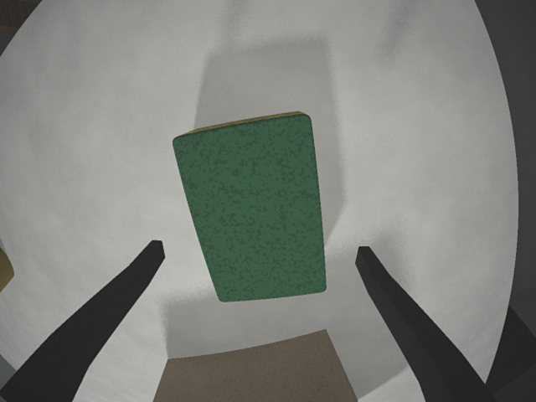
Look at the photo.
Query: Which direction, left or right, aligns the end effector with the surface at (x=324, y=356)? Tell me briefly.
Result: Pretty sure it's right.
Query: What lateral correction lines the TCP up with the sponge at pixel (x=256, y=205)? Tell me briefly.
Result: It's 0.3 cm left.
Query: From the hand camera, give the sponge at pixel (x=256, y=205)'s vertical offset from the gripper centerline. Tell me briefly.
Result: Should be 0.7 cm up.
